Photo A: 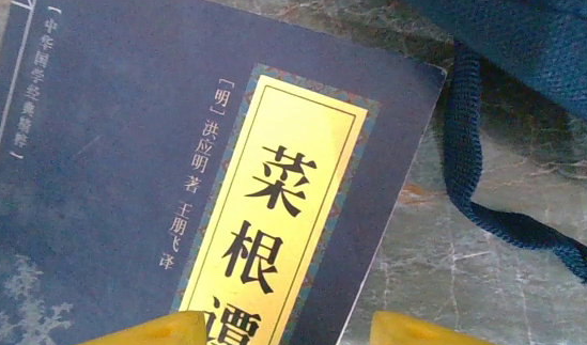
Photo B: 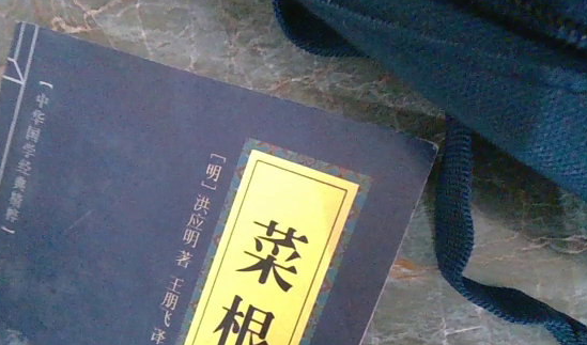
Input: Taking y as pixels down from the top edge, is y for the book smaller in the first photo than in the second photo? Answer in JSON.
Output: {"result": "yes"}
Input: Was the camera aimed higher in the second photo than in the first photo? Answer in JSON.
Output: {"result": "yes"}
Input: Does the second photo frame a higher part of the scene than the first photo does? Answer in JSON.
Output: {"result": "yes"}
